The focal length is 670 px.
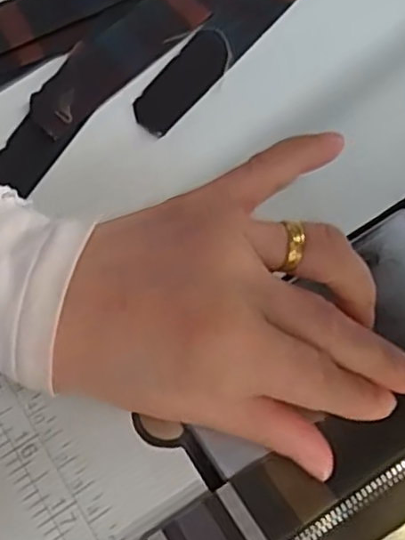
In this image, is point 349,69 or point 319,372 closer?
point 319,372

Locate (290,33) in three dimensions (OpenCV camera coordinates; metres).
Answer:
(0.037, -0.102, 0.291)

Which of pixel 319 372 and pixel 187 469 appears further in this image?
pixel 187 469

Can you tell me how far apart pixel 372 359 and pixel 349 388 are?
12mm

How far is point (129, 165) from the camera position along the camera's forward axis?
26.8 cm

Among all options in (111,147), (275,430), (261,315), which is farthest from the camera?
(111,147)

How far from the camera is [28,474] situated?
223 millimetres

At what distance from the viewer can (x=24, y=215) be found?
0.213m

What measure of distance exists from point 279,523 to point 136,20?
7.88 inches

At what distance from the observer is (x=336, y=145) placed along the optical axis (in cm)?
22.0

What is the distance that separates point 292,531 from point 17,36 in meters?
0.216

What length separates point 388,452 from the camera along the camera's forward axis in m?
0.228

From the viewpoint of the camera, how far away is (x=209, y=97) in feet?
0.912

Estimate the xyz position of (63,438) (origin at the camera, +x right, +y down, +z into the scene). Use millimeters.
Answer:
(-47, 57, 228)

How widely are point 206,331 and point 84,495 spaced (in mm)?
84

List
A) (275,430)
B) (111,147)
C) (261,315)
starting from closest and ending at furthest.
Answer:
(261,315)
(275,430)
(111,147)

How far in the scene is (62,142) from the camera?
263 mm

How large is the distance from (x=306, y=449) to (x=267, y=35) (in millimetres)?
172

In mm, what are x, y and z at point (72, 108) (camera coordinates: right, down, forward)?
(-52, -64, 262)

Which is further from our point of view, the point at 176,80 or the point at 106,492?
the point at 176,80

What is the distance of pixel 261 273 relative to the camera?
0.193m

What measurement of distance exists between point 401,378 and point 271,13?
0.162 m

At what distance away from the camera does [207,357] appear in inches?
7.05
